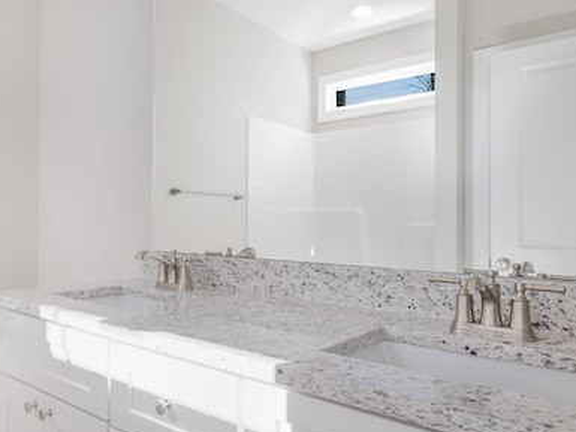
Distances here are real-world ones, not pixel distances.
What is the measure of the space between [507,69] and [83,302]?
1.24m

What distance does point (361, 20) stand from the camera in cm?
136

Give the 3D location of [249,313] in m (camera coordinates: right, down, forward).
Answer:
(-0.10, 0.25, 1.21)

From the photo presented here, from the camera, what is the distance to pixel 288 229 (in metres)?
1.50

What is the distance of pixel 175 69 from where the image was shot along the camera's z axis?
1.83 meters

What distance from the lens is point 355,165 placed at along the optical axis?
4.42 ft

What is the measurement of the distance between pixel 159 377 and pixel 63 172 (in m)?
1.62

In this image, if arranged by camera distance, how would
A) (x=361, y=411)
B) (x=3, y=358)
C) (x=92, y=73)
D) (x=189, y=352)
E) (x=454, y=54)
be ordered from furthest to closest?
(x=92, y=73), (x=3, y=358), (x=454, y=54), (x=189, y=352), (x=361, y=411)

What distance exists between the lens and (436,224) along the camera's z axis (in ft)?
3.98

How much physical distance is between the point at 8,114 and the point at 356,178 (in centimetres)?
184

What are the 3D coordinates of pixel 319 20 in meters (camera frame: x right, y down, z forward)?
(0.09, -0.58, 1.44)

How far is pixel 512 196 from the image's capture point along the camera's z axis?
110 centimetres

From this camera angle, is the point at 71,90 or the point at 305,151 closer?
the point at 305,151

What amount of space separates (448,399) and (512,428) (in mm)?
89

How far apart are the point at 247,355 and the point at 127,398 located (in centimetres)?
40

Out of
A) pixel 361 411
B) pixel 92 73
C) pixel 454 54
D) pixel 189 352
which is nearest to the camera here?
pixel 361 411

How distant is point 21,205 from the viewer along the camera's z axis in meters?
2.30

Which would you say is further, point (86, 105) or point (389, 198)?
point (86, 105)

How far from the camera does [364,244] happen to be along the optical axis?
1335 mm

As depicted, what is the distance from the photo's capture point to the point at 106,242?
2.04m

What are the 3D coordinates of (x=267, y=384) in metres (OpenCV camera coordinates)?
(-0.04, 0.29, 0.79)

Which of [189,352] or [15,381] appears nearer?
[189,352]

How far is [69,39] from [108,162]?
689mm
